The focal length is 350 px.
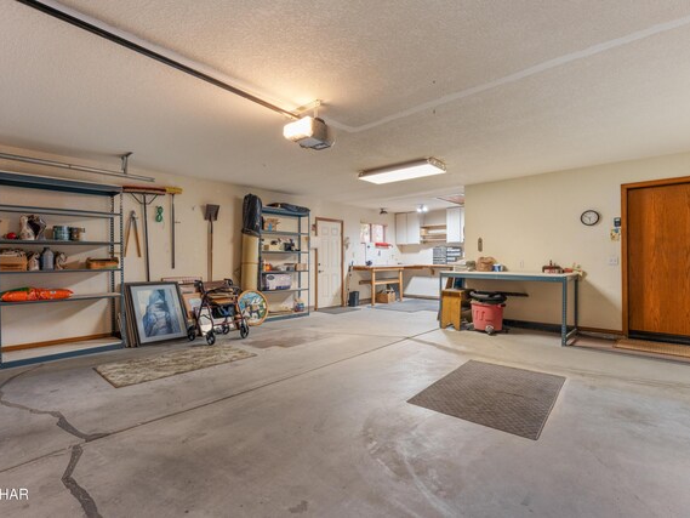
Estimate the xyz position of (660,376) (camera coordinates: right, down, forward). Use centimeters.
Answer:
(313, 117, 363)

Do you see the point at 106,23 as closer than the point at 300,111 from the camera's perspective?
Yes

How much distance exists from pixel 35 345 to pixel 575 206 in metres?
7.87

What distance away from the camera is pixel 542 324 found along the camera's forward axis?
592 cm

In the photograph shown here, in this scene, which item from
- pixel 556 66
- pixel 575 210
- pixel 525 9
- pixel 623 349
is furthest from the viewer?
pixel 575 210

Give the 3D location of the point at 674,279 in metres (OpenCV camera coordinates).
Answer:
(4.44, 0.28, 4.94)

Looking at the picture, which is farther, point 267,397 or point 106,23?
point 267,397

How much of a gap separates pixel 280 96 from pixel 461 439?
298 cm

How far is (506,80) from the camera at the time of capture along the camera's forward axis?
277 centimetres

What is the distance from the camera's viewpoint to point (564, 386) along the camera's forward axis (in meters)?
3.35

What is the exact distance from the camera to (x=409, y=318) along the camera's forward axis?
7026 millimetres

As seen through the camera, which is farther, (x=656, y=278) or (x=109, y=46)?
(x=656, y=278)

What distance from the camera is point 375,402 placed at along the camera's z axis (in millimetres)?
2920

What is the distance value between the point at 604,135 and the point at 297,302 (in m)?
5.61

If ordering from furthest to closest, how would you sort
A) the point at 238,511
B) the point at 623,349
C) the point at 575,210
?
the point at 575,210, the point at 623,349, the point at 238,511

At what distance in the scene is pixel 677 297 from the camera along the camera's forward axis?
493 centimetres

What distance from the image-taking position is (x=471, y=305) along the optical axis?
596 cm

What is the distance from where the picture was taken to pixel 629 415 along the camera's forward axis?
8.99 feet

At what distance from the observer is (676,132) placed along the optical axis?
4027 mm

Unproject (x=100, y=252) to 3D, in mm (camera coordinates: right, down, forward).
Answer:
(-3520, -87, 4868)

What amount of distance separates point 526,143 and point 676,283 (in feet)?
9.55

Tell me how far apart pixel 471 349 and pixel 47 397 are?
4.55 metres

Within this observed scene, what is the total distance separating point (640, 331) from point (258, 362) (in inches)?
209
